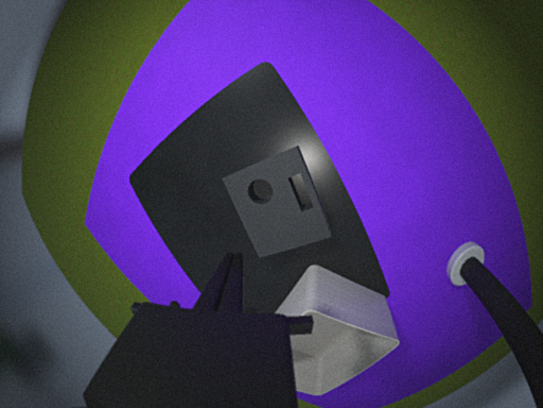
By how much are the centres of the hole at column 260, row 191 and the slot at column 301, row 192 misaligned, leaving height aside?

5.8cm

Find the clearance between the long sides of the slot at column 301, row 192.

1.9cm

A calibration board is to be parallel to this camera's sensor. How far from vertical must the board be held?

69 degrees

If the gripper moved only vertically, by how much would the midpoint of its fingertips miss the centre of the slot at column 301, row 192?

3.8cm

